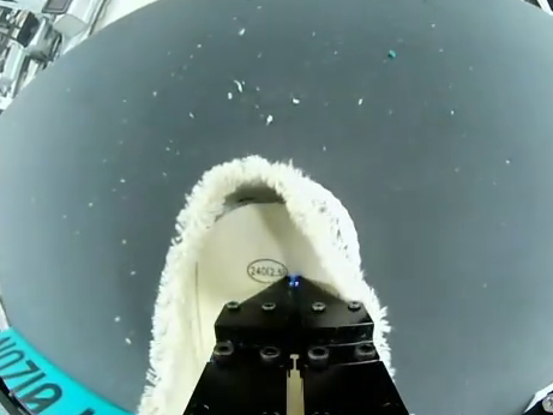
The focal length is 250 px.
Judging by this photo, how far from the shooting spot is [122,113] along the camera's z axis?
142mm

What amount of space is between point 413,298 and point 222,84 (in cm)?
15.6

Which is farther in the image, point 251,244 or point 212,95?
point 212,95

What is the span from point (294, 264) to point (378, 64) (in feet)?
0.360

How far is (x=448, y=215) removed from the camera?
109 mm

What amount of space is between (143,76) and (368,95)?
0.144 meters

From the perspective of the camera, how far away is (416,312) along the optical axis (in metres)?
0.115

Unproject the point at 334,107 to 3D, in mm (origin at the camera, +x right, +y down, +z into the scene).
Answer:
(28, -50, 117)

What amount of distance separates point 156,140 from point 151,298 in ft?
0.325

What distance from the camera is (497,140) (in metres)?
0.100

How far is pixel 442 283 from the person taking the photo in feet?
0.365

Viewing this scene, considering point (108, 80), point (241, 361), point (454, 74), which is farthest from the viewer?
point (108, 80)

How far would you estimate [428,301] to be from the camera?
0.371 feet

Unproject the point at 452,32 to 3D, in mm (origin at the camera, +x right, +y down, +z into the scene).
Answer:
(107, -106, 99)

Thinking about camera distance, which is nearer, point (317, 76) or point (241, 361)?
point (241, 361)

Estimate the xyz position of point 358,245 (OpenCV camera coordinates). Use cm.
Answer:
(3.9, 1.9, 11.7)

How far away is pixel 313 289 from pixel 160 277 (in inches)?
3.83

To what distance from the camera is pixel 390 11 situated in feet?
0.348

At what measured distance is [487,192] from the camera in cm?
10.3

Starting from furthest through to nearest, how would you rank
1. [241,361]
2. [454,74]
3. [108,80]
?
1. [108,80]
2. [454,74]
3. [241,361]

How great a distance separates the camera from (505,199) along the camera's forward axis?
0.331ft

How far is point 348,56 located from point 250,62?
5.4cm

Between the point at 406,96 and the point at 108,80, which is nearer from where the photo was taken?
the point at 406,96
